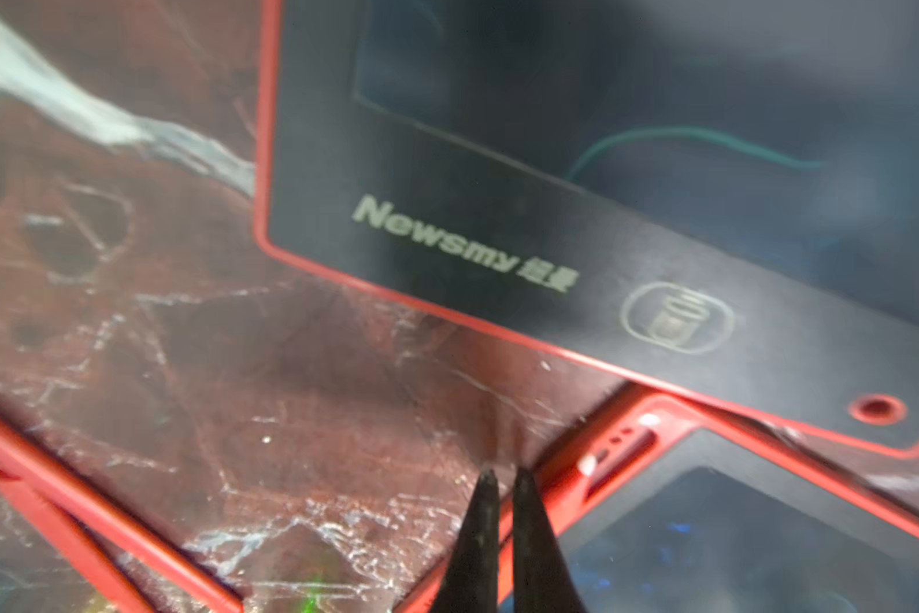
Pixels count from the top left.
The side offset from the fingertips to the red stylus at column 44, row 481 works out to 4.7 in to the left.
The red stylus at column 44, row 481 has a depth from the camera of 3.9 in.
